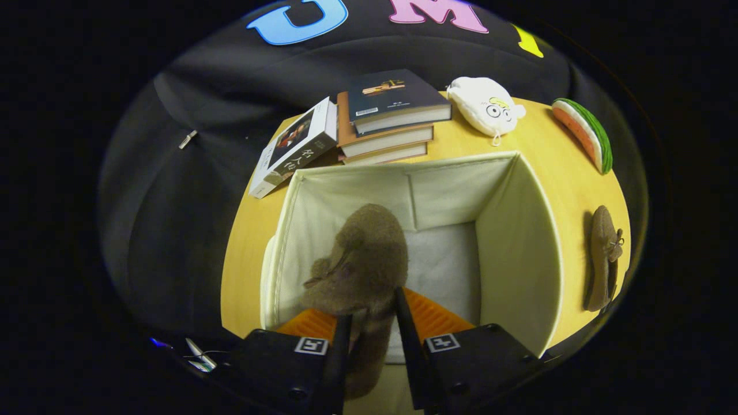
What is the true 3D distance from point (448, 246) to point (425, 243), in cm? 3.5 cm
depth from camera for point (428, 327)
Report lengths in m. 0.079 m
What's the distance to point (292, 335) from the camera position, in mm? 70 mm
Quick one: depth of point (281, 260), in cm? 11.9 cm
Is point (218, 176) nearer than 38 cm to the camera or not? no
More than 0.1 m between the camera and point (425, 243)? yes
